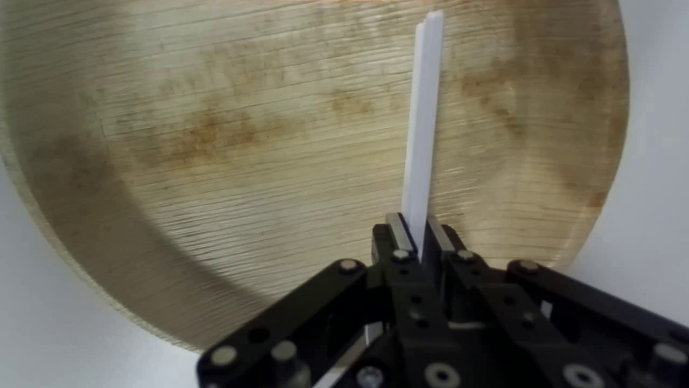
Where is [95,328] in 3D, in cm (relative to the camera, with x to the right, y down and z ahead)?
(-17.3, 9.6, 26.3)

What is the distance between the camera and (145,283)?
0.646 ft

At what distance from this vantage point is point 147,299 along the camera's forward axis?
7.77 inches

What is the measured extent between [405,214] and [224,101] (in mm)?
97

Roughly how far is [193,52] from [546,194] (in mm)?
161

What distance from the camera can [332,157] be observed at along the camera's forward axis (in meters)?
0.174

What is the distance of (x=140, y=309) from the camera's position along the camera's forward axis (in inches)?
7.72

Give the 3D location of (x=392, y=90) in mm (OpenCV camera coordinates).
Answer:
(23, -44, 157)

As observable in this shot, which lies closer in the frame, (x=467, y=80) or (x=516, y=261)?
(x=516, y=261)

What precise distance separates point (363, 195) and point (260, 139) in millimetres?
56

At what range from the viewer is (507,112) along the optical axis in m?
0.151

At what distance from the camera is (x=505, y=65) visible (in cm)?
14.3

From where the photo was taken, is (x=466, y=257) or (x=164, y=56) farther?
(x=164, y=56)

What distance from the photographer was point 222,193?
18.8cm

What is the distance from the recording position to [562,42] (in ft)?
0.412

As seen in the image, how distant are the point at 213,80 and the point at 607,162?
0.524 ft

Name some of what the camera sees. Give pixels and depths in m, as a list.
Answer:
- white spoons (422, 124): 0.149 m

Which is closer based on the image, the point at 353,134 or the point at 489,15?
the point at 489,15
